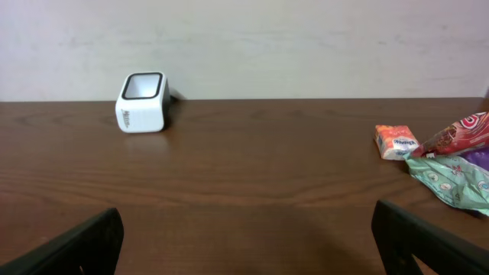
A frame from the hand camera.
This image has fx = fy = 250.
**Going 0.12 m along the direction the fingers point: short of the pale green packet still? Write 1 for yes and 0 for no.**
1

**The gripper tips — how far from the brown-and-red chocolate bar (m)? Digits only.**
0.362

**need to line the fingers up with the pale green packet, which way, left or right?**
right

